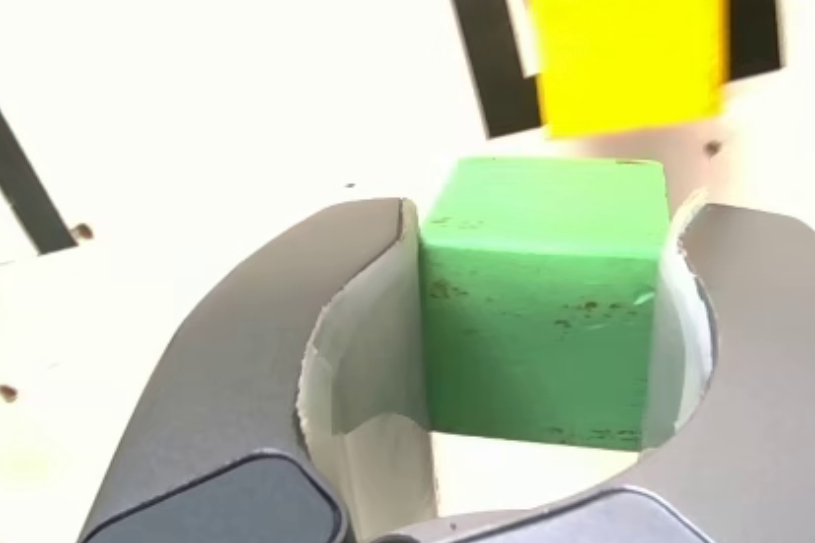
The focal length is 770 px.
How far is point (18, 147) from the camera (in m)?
0.29
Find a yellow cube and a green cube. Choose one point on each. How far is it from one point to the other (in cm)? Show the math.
Yellow cube: at (624, 20), depth ≈ 16.6 cm
Green cube: at (545, 299), depth ≈ 10.8 cm
Difference across the image ≈ 6.4 cm
Depth difference = 16.6 - 10.8 = 5.8 cm
Total distance = √(difference across the image² + depth difference²) = √(6.4² + 5.8²) = 8.6 cm
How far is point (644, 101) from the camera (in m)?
0.17
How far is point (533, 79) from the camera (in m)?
0.26
